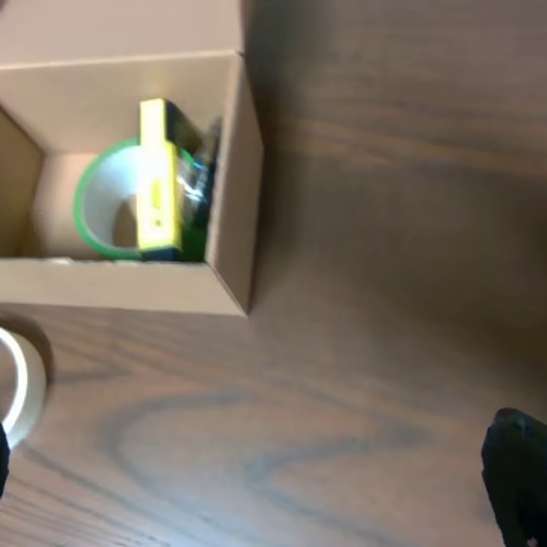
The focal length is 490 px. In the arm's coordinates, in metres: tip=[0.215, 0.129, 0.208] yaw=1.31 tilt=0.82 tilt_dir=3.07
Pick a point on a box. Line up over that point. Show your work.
Box: pixel (233, 183)
Going straight down, the gripper lands at: (311, 461)
Offset right in the image ≈ -0.033 m
Offset up in the image ≈ 0.147 m
Image right, in the arm's axes = (cos(yaw), sin(yaw)) = (cos(1.31), sin(1.31)) = (0.258, 0.966)
Image up, in the arm's axes = (-sin(yaw), cos(yaw)) = (-0.966, 0.258)
Move = offset right * image right + offset up * image up = -0.033 * (0.258, 0.966) + 0.147 * (-0.966, 0.258) = (-0.151, 0.006) m
New position = tip + move = (0.215, 0.129) + (-0.151, 0.006) = (0.064, 0.135) m
Distance to move = sqrt((-0.151)^2 + 0.006^2) = 0.151 m
Already lined up (within 0.02 m)? 0.151 >= 0.02, so no
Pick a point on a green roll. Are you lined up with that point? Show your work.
Green roll: pixel (105, 205)
Going straight down, the gripper lands at: (311, 461)
Offset right in the image ≈ -0.141 m
Offset up in the image ≈ 0.175 m
Image right, in the arm's axes = (cos(yaw), sin(yaw)) = (cos(1.31), sin(1.31)) = (0.258, 0.966)
Image up, in the arm's axes = (-sin(yaw), cos(yaw)) = (-0.966, 0.258)
Move = offset right * image right + offset up * image up = -0.141 * (0.258, 0.966) + 0.175 * (-0.966, 0.258) = (-0.205, -0.091) m
New position = tip + move = (0.215, 0.129) + (-0.205, -0.091) = (0.010, 0.038) m
Distance to move = sqrt((-0.205)^2 + (-0.091)^2) = 0.224 m
Lined up (within 0.02 m)? 0.224 >= 0.02, so no
